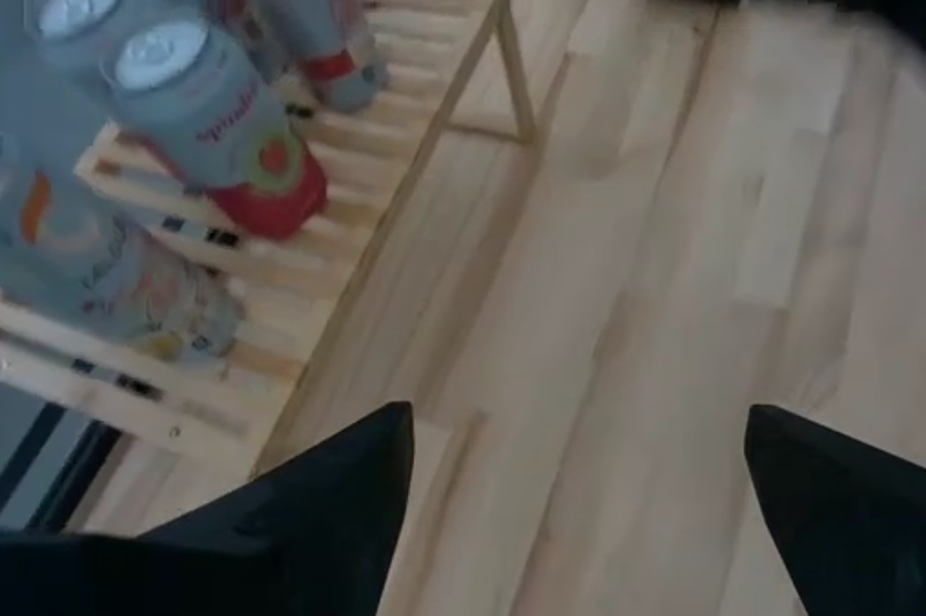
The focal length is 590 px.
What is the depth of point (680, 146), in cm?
56.2
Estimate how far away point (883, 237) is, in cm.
49.9
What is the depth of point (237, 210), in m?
0.34
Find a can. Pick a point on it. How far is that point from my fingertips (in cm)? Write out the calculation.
Where the fingertips would meet: at (589, 436), depth ≈ 11.0 cm
Can: at (39, 236), depth ≈ 23.0 cm
Ahead = object depth - fingertip depth = 23.0 - 11.0 = 12.0 cm
Right of the fingertips ≈ -20.6 cm
Down from the fingertips ≈ -5.7 cm
Straight-line distance = √(ahead² + right² + down²) = √(12.0² + (-20.6)² + (-5.7)²) = 24.5 cm
